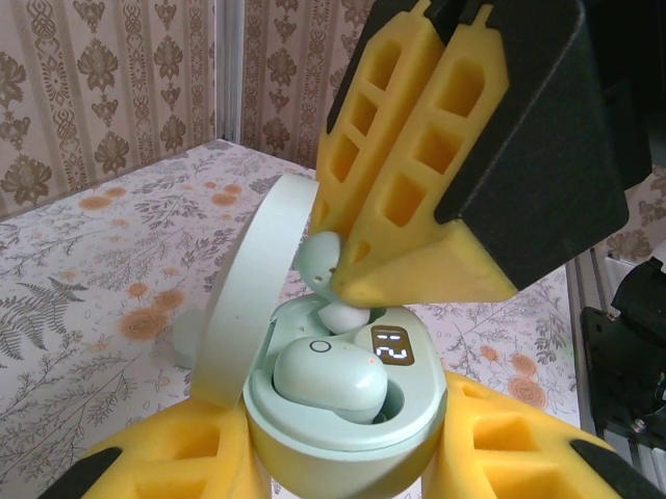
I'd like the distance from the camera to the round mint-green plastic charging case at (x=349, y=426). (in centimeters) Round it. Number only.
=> 7
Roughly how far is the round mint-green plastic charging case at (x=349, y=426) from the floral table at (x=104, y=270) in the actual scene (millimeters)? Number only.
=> 485
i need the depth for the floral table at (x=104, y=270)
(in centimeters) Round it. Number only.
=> 47
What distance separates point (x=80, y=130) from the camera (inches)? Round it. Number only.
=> 24
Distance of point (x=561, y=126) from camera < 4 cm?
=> No.
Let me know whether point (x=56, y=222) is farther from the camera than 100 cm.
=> No.
